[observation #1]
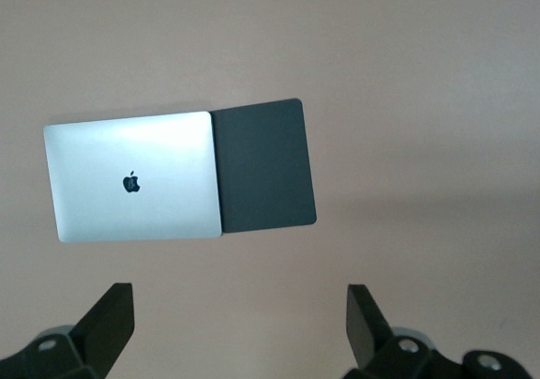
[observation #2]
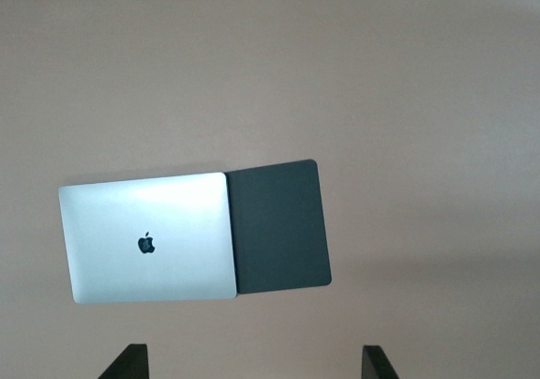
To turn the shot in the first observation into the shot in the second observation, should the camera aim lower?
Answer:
No.
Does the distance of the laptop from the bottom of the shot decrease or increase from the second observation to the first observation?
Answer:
Increase.
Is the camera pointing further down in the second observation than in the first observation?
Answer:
No.
